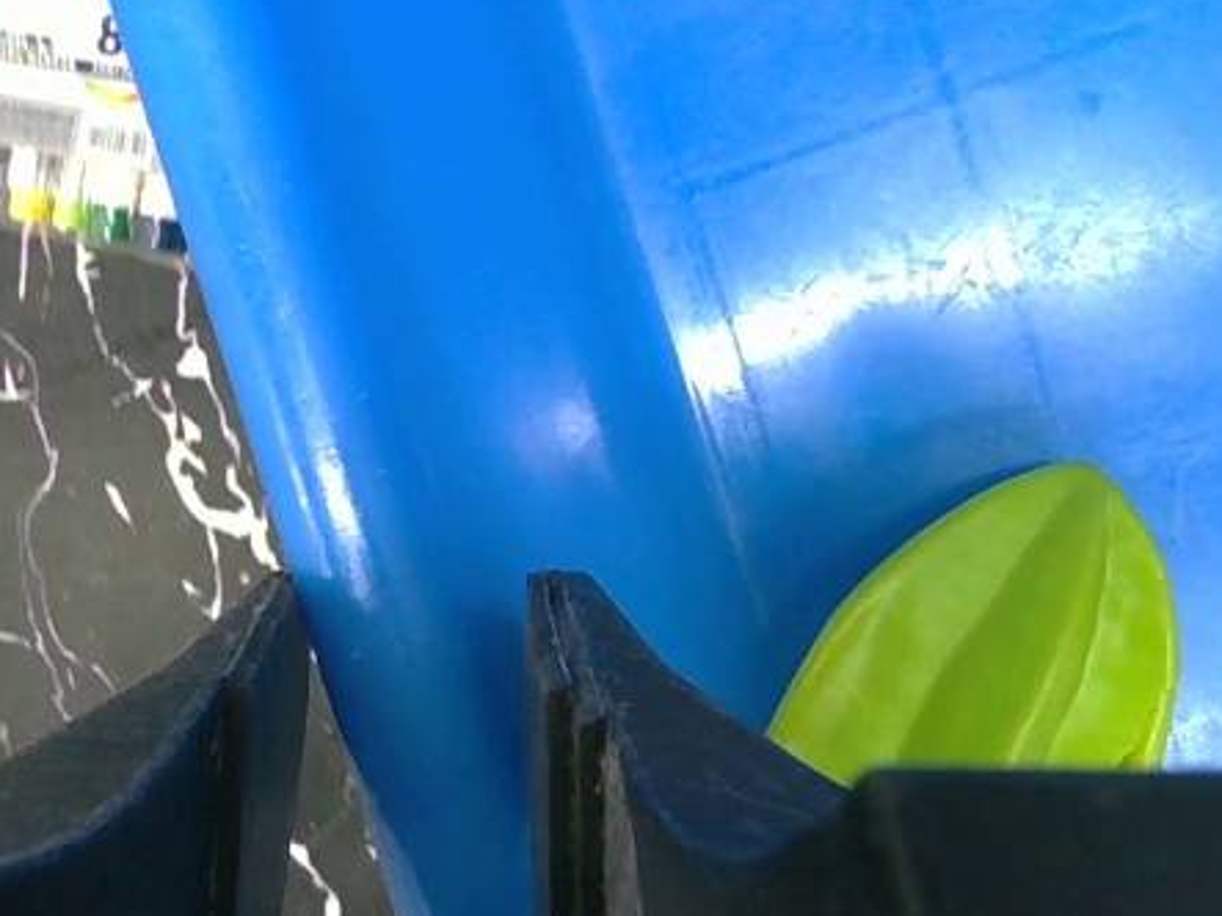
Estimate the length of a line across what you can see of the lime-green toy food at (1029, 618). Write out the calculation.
Real span ≈ 5.4 cm
Edge pixels: (823, 630), (1170, 611)
Apparent span = sqrt((1170 - 823)^2 + (630 - 611)^2) = 348 px
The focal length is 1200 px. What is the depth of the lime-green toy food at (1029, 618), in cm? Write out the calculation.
Depth = focal length * real span / apparent span = 1200 * 5.4 / 348 = 18.6 cm
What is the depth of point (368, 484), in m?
0.138
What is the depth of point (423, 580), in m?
0.139
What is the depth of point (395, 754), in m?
0.137
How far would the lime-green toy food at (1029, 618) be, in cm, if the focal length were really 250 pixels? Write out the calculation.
Depth = focal length * real span / apparent span = 250 * 5.4 / 348 = 3.9 cm
